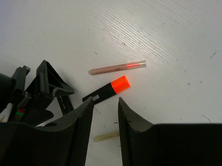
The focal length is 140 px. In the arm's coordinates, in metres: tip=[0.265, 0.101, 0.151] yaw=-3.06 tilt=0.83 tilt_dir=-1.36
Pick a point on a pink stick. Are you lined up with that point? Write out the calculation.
Pink stick: at (118, 67)
Going straight down, the gripper lands at: (116, 89)
Gap right in the picture ~ 0.001 m
Gap up in the picture ~ 0.043 m
Picture right, in the arm's axes = (cos(yaw), sin(yaw)) = (cos(-3.06), sin(-3.06)) = (-0.997, -0.082)
Picture up, in the arm's axes = (-sin(yaw), cos(yaw)) = (0.082, -0.997)
Move = gap right * picture right + gap up * picture up = 0.001 * (-0.997, -0.082) + 0.043 * (0.082, -0.997) = (0.003, -0.043) m
Target = tip + move = (0.265, 0.101) + (0.003, -0.043) = (0.268, 0.058) m
Length of the move = sqrt(0.003**2 + (-0.043)**2) = 0.043 m
Lined up (within 0.02 m)? 0.043 >= 0.02, so no
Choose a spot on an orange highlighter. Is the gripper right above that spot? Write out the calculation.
Orange highlighter: at (107, 90)
Going straight down, the gripper lands at: (116, 89)
Gap right in the picture ~ -0.019 m
Gap up in the picture ~ -0.004 m
Picture right, in the arm's axes = (cos(yaw), sin(yaw)) = (cos(-3.06), sin(-3.06)) = (-0.997, -0.082)
Picture up, in the arm's axes = (-sin(yaw), cos(yaw)) = (0.082, -0.997)
Move = gap right * picture right + gap up * picture up = -0.019 * (-0.997, -0.082) + (-0.004) * (0.082, -0.997) = (0.019, 0.006) m
Target = tip + move = (0.265, 0.101) + (0.019, 0.006) = (0.284, 0.107) m
Length of the move = sqrt(0.019**2 + 0.006**2) = 0.01992 m
Lined up (within 0.02 m)? 0.01992 < 0.02, so yes
